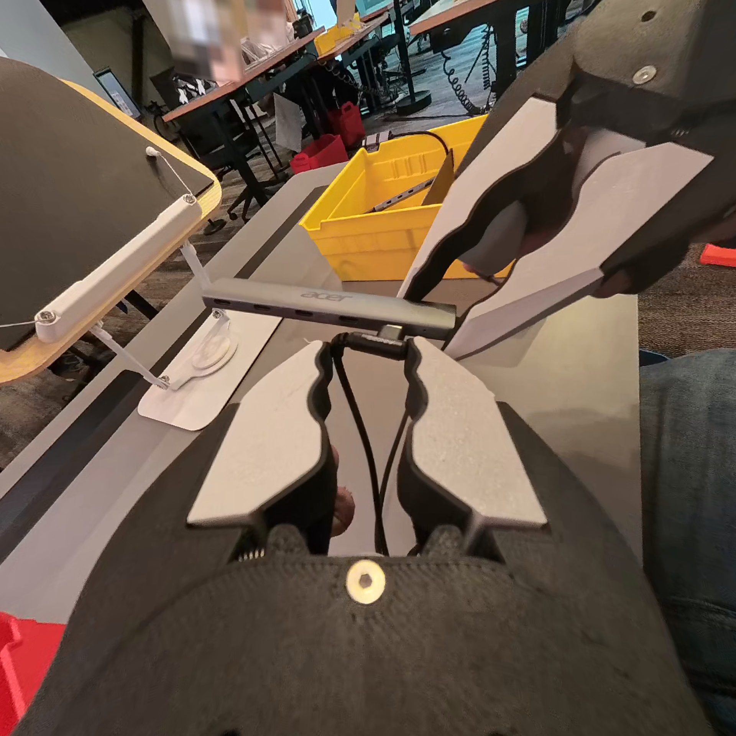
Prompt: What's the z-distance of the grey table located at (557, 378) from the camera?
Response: Approx. 10.5 inches

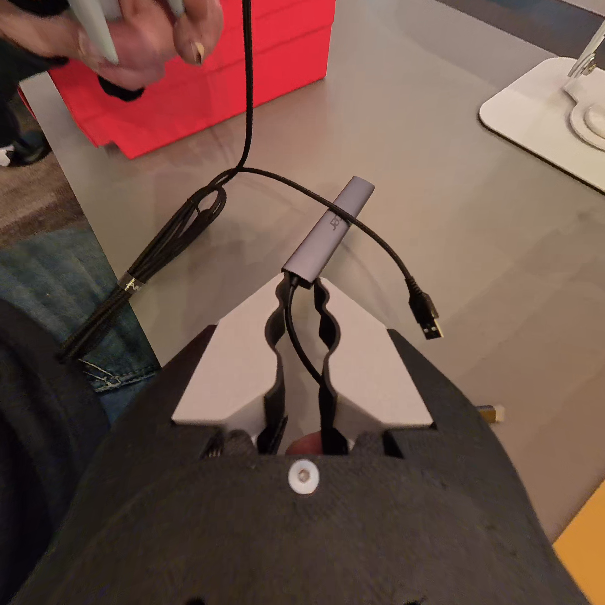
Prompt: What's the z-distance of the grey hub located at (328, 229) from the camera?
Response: Approx. 6.6 inches

